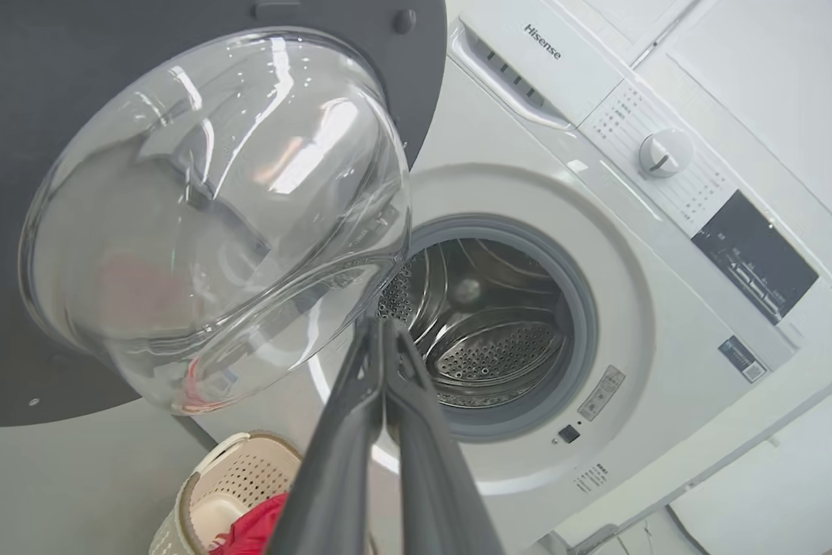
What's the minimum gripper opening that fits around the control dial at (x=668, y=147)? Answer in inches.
2.1 inches

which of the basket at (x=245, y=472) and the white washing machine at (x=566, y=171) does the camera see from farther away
The basket

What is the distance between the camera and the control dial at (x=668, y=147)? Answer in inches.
15.9 inches

